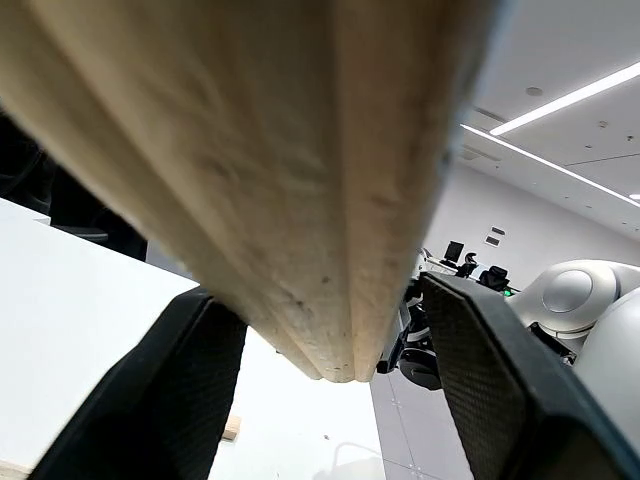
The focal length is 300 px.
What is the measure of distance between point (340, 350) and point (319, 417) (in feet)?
1.283

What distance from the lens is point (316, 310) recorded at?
7.2 cm

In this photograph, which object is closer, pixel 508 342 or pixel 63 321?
pixel 508 342

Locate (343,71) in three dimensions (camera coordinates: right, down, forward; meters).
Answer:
(0.002, -0.024, 0.039)

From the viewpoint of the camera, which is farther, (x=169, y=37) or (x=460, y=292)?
(x=460, y=292)

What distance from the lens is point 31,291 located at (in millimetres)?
433

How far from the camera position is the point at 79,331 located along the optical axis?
1.314 ft

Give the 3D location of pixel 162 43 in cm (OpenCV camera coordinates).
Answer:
(-2.1, -2.8, 3.9)

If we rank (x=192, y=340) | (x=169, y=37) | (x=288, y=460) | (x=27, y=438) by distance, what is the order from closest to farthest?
(x=169, y=37) → (x=192, y=340) → (x=27, y=438) → (x=288, y=460)

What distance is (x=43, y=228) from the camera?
626 mm

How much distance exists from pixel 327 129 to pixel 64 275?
64.1 centimetres

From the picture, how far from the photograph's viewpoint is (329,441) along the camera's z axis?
40.2 cm

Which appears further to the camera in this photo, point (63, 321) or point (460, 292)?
point (63, 321)

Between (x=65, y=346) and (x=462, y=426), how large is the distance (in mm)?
466

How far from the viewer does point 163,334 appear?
0.061 m

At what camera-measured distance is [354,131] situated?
0.133 feet

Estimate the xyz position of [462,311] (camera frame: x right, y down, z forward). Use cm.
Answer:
(3.0, 1.2, 6.9)

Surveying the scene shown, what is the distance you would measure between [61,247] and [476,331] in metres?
0.758

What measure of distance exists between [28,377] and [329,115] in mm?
437

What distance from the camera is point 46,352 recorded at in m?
0.349

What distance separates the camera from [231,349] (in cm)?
7.7

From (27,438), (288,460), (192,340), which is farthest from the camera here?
(288,460)

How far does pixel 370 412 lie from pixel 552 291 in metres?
0.334
